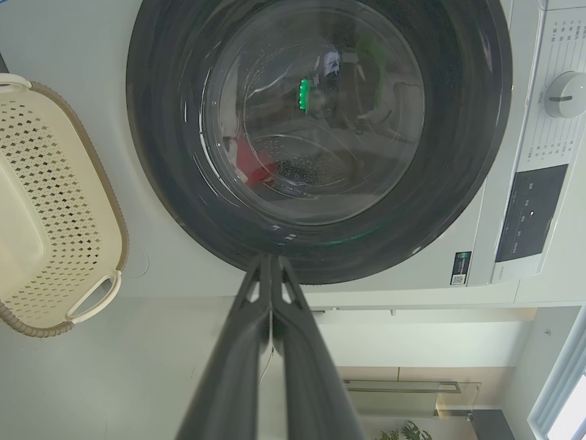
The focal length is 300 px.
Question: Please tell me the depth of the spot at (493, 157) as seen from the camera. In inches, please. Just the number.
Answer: 14.9

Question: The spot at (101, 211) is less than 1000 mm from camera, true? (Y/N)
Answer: Y

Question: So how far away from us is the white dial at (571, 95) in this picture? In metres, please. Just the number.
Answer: 0.383

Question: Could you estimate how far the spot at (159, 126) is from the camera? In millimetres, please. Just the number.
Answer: 390

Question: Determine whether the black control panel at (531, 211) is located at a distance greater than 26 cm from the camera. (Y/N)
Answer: Y

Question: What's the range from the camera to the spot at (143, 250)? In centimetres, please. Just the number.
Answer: 51.9

